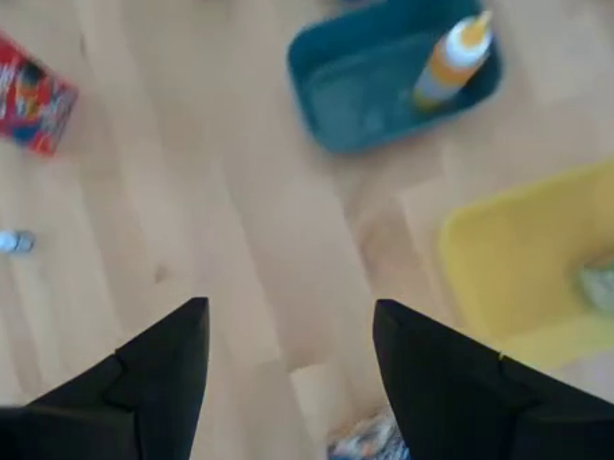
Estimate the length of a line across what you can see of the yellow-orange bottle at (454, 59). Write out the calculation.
Real size ~ 3.4 cm
Edge pixels: (436, 45), (473, 75)
Apparent size = sqrt((473 - 436)**2 + (75 - 45)**2) = 48 px
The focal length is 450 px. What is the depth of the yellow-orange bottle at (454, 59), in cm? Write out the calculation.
Depth = focal length * real size / apparent size = 450 * 3.4 / 48 = 31.9 cm
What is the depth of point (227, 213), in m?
0.416
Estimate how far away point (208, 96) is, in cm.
42.5
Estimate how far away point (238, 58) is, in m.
0.423
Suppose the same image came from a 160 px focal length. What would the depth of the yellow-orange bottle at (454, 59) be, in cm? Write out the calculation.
Depth = focal length * real size / apparent size = 160 * 3.4 / 48 = 11.3 cm
